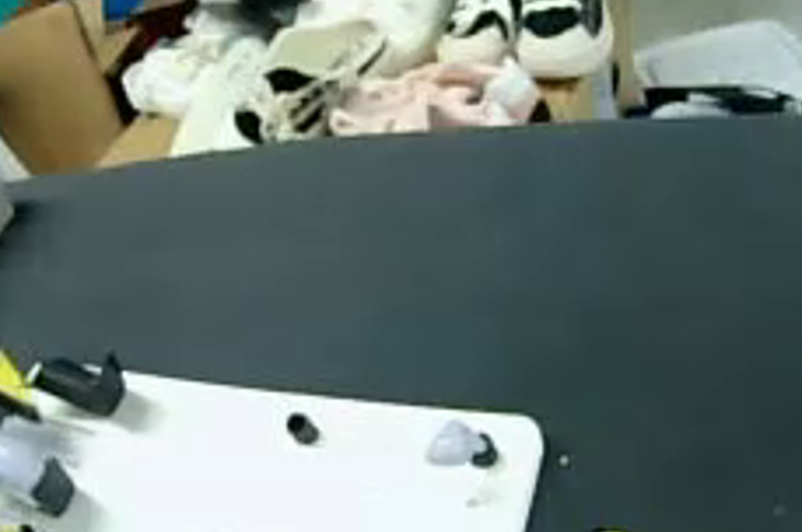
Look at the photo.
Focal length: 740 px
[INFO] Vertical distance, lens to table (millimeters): 265
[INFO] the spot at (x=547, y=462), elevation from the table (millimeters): 0
